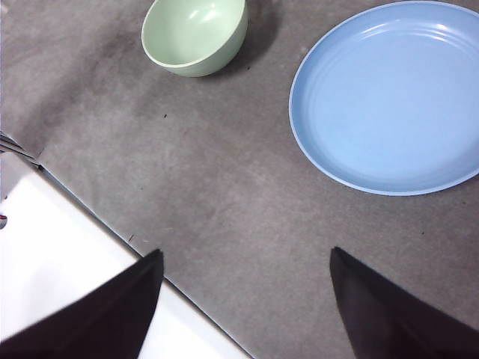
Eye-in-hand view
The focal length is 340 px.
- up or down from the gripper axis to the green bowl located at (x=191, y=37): up
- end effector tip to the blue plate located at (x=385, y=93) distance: 28.3 cm
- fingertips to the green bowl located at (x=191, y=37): 40.7 cm
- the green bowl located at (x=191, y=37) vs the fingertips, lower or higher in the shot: higher
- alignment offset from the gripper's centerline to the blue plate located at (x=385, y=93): right 14.0 cm and up 2.8 cm
